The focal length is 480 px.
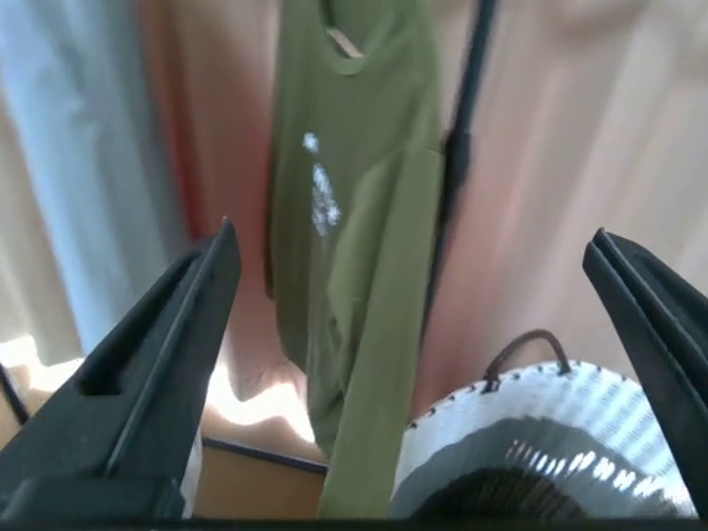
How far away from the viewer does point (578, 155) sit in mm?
626

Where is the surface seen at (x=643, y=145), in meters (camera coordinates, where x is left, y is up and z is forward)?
(-0.382, 0.159, 0.607)

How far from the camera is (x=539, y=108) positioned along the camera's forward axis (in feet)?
1.934

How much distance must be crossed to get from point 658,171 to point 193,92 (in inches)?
24.59

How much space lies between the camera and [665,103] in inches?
22.38

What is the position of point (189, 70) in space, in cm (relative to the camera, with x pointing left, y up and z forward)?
(20.0, 23.9, 59.4)

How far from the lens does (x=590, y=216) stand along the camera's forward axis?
2.241 feet

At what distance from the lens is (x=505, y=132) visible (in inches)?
24.29

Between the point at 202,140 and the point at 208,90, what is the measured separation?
0.072 metres

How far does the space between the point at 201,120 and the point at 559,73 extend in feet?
1.490

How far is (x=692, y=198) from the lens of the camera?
652mm

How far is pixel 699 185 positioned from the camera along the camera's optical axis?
25.11 inches

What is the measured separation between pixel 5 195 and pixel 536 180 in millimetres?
887

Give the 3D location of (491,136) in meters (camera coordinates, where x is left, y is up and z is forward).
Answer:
(-0.182, 0.171, 0.623)

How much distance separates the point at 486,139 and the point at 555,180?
12.1 centimetres

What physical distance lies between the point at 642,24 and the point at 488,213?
0.959 feet

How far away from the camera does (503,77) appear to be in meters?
0.569

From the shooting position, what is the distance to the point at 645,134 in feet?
1.960
